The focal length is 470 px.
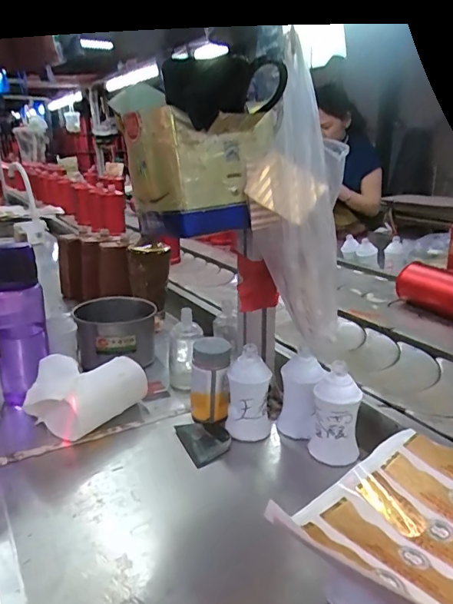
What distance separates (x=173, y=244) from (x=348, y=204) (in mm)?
1130

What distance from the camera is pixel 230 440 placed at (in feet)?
1.92

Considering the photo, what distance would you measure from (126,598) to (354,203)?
1.94m

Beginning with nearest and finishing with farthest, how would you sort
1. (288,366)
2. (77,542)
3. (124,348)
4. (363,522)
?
(363,522) → (77,542) → (288,366) → (124,348)

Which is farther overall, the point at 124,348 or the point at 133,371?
the point at 124,348

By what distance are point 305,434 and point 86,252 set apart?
722mm

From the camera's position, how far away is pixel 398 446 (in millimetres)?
474

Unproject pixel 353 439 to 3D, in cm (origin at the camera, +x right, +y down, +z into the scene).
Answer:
(14.9, 16.0, 54.8)

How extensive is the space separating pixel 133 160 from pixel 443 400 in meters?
0.52

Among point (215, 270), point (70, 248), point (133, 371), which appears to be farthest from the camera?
point (215, 270)

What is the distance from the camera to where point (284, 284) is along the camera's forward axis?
569 mm

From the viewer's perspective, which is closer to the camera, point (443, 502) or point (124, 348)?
point (443, 502)

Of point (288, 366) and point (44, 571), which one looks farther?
point (288, 366)

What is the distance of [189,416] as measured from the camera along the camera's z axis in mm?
652

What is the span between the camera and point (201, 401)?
2.066 ft

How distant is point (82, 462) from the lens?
1.833 feet

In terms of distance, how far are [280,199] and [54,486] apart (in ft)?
1.34

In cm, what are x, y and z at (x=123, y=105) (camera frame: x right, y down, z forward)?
(-13.1, -25.0, 59.5)

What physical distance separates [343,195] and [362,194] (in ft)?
0.28

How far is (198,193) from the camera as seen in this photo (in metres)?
0.51

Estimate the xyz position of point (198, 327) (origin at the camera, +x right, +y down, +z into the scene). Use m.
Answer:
(-0.043, 0.039, 0.716)

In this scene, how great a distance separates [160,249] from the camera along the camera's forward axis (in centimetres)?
96.5

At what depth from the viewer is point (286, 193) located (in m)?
0.52
